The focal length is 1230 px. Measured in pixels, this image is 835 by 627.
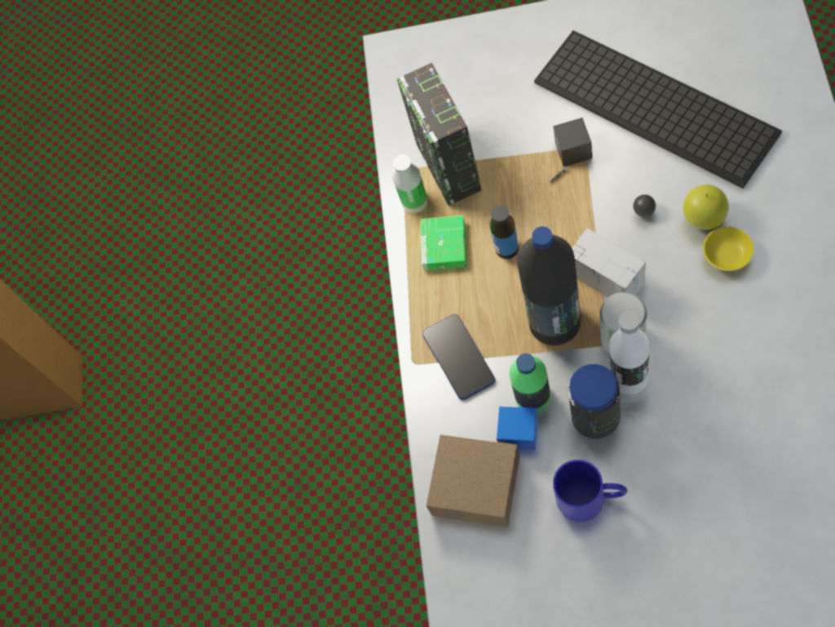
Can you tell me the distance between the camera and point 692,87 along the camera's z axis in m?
2.198

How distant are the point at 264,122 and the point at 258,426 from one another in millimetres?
853

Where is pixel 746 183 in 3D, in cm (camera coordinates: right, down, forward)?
(56.6, -22.4, 211.1)

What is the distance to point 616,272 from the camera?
200.1cm

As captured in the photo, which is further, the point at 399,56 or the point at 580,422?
the point at 399,56

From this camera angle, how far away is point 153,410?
2.958 metres

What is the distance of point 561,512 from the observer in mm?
1925

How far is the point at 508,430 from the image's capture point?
1954mm

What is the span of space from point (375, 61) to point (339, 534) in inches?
41.81

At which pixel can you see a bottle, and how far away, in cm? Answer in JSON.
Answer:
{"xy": [408, 184], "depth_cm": 211.4}

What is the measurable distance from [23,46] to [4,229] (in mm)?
591

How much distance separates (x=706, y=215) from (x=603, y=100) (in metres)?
0.317

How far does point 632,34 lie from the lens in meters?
2.282

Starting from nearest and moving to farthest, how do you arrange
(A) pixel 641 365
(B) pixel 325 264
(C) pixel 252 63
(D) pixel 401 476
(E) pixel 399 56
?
(A) pixel 641 365 → (E) pixel 399 56 → (D) pixel 401 476 → (B) pixel 325 264 → (C) pixel 252 63

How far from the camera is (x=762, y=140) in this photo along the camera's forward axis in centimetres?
212.8

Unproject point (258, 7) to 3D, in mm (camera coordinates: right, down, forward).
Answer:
(-441, -850, 3418)

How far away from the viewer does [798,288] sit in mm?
2024

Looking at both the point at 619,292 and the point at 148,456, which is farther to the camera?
the point at 148,456

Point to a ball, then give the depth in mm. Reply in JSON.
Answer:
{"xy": [644, 206], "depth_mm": 2090}
